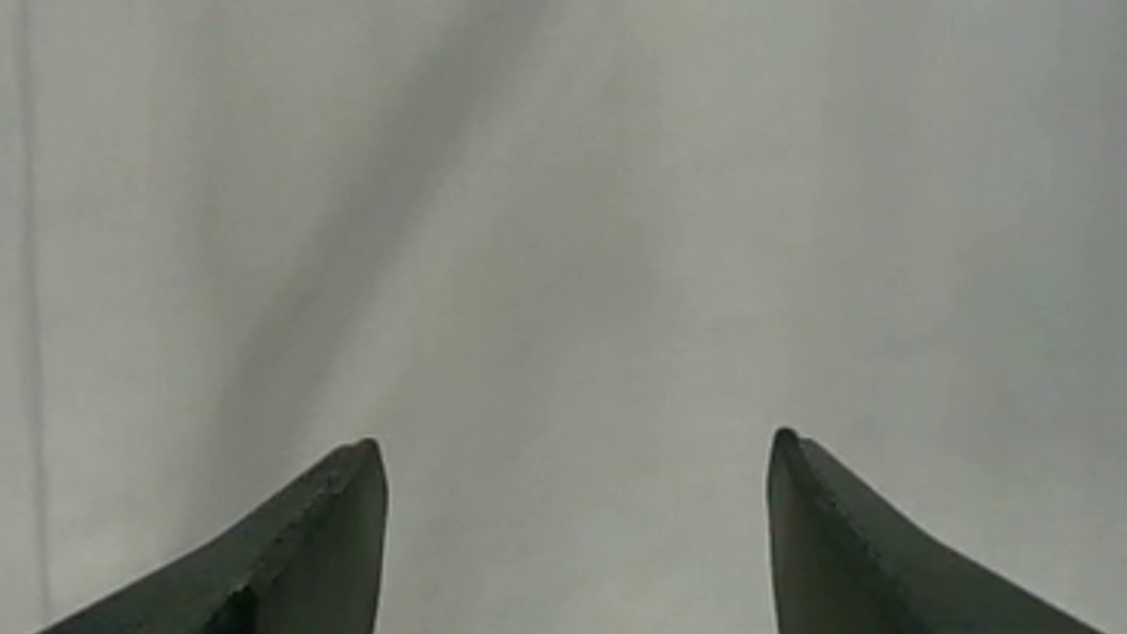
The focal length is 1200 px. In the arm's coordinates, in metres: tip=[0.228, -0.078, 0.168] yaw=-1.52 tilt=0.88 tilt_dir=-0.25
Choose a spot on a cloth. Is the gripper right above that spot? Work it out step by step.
Cloth: pixel (561, 38)
Where the gripper would land: (367, 366)
Error right in the picture ≈ 0.050 m
Error up in the picture ≈ 0.084 m
Picture right, in the arm's axes = (cos(yaw), sin(yaw)) = (cos(-1.52), sin(-1.52)) = (0.051, -0.999)
Picture up, in the arm's axes = (-sin(yaw), cos(yaw)) = (0.999, 0.051)
Move = error right * picture right + error up * picture up = 0.050 * (0.051, -0.999) + 0.084 * (0.999, 0.051) = (0.086, -0.046) m
New position = tip + move = (0.228, -0.078) + (0.086, -0.046) = (0.314, -0.124) m
Distance to move = sqrt(0.086^2 + (-0.046)^2) = 0.098 m
Lined up (within 0.02 m)? 0.098 >= 0.02, so no
